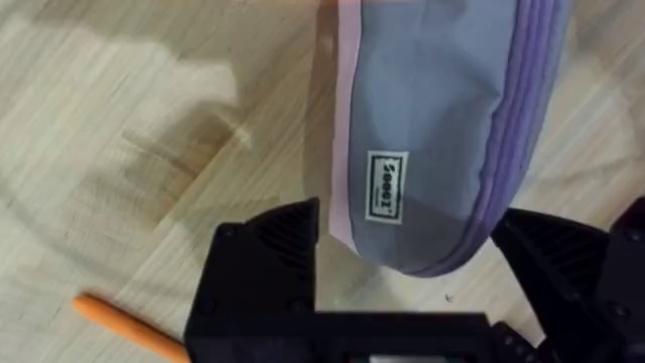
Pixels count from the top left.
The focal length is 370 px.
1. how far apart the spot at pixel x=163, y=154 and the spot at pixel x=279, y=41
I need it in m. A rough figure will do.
The distance is about 0.09 m.
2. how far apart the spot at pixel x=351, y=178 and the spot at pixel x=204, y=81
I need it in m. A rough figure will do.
The distance is about 0.10 m.
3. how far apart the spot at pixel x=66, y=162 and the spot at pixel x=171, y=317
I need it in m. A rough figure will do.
The distance is about 0.11 m.
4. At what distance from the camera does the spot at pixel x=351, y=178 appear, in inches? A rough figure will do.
8 in from the camera.
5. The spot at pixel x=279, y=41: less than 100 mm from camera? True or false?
False.
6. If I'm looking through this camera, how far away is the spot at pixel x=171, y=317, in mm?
241 mm, roughly.
